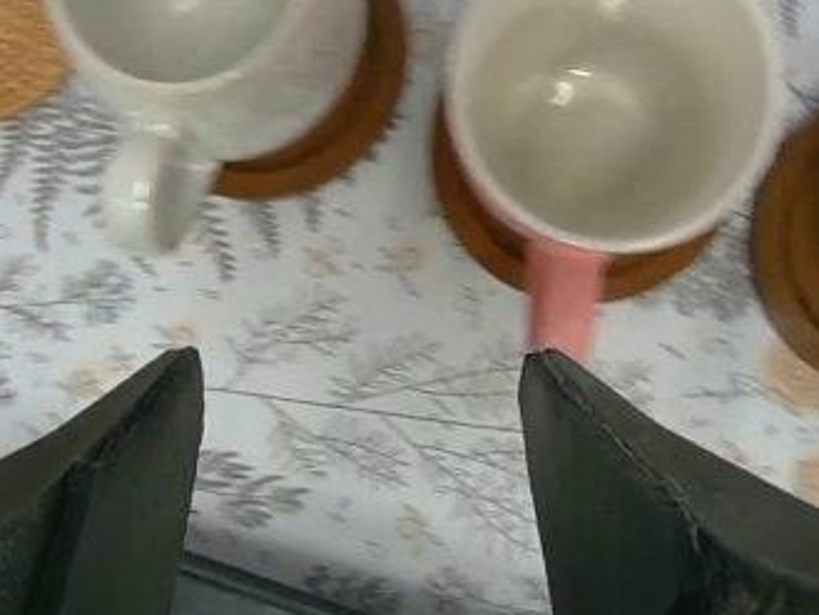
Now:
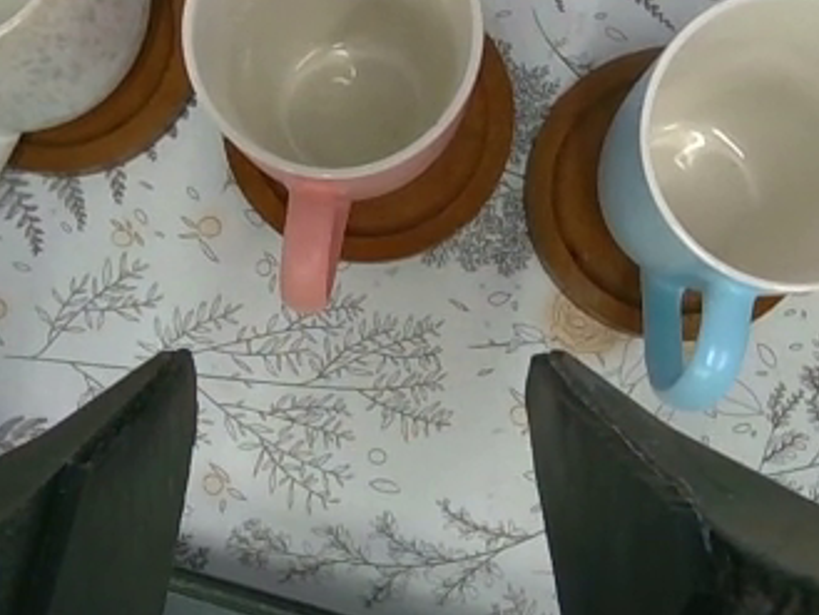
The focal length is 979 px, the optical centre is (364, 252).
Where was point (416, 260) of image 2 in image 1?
[628, 302]
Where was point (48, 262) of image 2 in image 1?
[238, 290]
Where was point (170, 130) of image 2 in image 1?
[370, 156]
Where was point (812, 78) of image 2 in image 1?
out of view
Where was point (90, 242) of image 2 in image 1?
[283, 271]
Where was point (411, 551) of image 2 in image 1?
hidden
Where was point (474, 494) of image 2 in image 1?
hidden
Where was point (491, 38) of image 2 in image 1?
hidden
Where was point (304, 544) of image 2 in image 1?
[503, 593]
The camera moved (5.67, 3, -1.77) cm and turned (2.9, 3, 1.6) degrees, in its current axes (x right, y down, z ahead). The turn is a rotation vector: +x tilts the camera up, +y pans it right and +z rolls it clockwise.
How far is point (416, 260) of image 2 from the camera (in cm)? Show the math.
Same point in image 1: (628, 302)
Lens distortion: small
Corrected for the turn = (628, 302) rotated by (-2.9, -3, -1.6) degrees = (577, 344)
Disparity in x = 577 - 416 = 161 px
Pixels from centre = 577 - 364 = 213 px
Depth = (focal length * move right - pixels from centre * move ahead) / disparity = (979 * 5.67 - 213 * (-1.77)) / 161 = (5550.93 - (-377.01)) / 161 = 5927.94 / 161 = 36.8 cm
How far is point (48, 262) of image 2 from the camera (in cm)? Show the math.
Same point in image 1: (238, 290)
Lens distortion: small
Corrected for the turn = (238, 290) rotated by (-2.9, -3, -1.6) degrees = (187, 345)
Disparity in x = 187 - 48 = 139 px
Pixels from centre = 187 - 364 = -177 px
Depth = (focal length * move right - pixels from centre * move ahead) / disparity = (979 * 5.67 - (-177) * (-1.77)) / 139 = (5550.93 - 313.29) / 139 = 5237.64 / 139 = 37.7 cm
